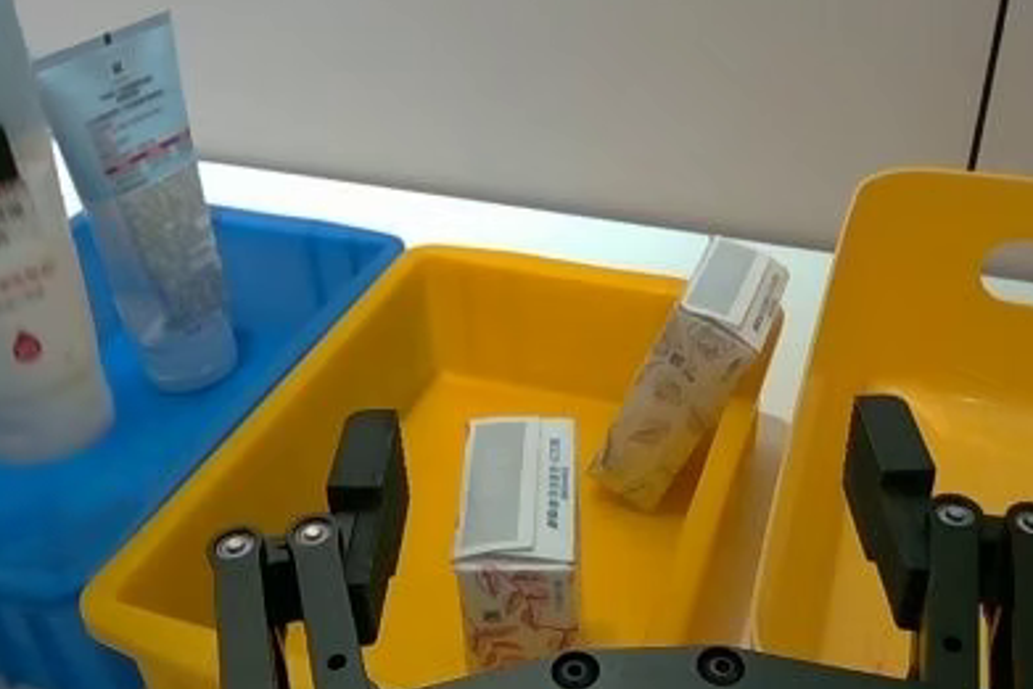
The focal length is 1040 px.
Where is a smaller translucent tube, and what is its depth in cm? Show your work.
Position in the image: (141, 191)
Edges: (101, 34), (174, 391)
Size in the image = √((174 - 101)² + (391 - 34)²) = 364 px
Actual size ≈ 15.9 cm
Depth = focal length × actual size / size in the image = 1040 × 15.9 / 364 = 45.4 cm
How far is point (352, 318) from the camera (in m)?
0.436
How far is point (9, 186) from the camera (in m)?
0.315
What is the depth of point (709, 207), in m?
0.602
